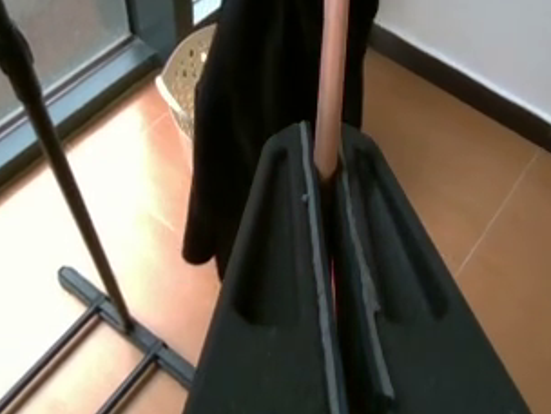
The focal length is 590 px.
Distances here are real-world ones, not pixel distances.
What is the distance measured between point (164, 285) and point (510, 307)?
779mm

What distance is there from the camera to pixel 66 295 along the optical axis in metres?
1.289

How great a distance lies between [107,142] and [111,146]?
14 millimetres

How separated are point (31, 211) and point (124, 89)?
39.9cm

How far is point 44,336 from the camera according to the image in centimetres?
123.7

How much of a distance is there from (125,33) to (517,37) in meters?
0.964

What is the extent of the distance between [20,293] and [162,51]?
2.203ft

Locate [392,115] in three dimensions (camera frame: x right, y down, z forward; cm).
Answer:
(32.4, -25.6, 162.0)

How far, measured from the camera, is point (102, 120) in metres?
1.541

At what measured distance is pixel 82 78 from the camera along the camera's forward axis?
1.446m

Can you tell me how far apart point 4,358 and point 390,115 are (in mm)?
1116

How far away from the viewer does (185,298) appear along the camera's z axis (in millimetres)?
1299

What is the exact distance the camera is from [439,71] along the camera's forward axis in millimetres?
1582

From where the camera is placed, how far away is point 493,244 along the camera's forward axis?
1.425m

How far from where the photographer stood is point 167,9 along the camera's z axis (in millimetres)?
1337

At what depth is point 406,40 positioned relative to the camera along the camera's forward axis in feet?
5.133

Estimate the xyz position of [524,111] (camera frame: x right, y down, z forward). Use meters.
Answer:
(0.652, -0.250, 1.519)

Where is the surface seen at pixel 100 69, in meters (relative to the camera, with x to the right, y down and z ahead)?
(-0.444, -0.348, 1.470)
